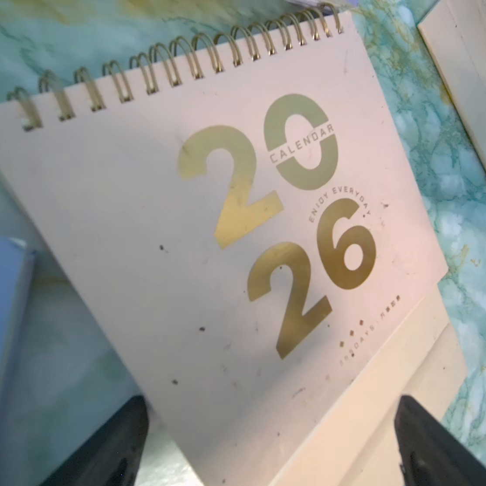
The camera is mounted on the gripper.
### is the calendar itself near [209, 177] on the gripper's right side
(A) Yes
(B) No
B

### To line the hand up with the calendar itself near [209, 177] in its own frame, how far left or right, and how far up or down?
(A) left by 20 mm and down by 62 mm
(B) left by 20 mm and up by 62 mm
B

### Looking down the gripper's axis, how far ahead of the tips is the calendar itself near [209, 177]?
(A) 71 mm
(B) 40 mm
B

